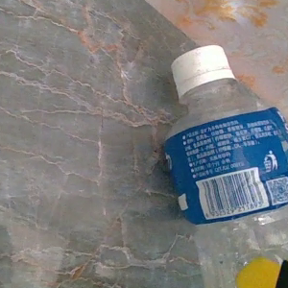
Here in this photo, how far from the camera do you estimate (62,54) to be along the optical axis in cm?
19.1

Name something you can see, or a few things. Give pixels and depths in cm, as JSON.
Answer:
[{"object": "blue-labelled bottle", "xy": [234, 168], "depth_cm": 18.7}]

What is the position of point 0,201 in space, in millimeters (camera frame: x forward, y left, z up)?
(159, 63, -25)

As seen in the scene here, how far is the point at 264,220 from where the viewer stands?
0.614ft

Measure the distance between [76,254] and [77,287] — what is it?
0.049ft

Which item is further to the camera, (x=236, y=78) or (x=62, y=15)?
(x=236, y=78)

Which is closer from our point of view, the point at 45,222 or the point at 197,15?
the point at 45,222

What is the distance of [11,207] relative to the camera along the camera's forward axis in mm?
162

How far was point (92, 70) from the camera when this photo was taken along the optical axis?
0.201m

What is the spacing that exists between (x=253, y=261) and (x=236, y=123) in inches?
2.56

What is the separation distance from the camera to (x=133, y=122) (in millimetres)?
213

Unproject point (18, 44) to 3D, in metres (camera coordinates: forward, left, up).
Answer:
(0.176, 0.061, 0.048)

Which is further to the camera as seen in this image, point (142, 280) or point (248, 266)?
point (142, 280)

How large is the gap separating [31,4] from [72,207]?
0.104 m

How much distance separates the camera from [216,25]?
0.829ft

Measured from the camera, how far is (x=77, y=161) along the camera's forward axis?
0.187 m

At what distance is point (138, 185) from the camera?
0.685ft
